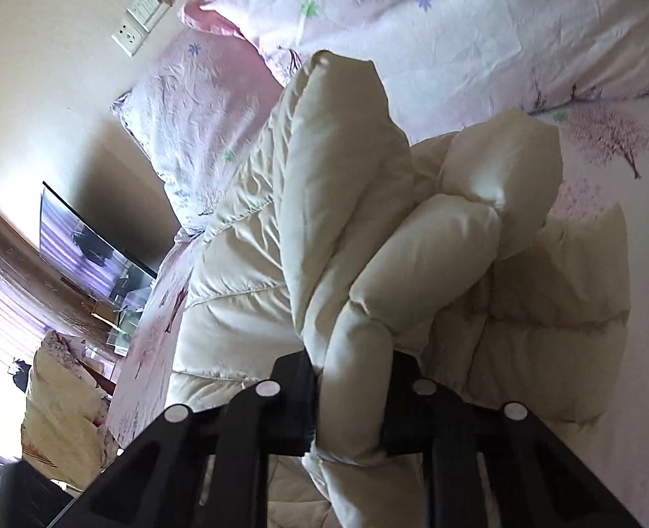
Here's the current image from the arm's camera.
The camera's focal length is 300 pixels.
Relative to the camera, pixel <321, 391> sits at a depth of 3.1 inches.
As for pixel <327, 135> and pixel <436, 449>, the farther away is pixel <327, 135>.
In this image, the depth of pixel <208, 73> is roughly 15.9 inches.
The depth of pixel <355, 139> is 3.5 inches.
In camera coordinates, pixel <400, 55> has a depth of 10.8 inches.
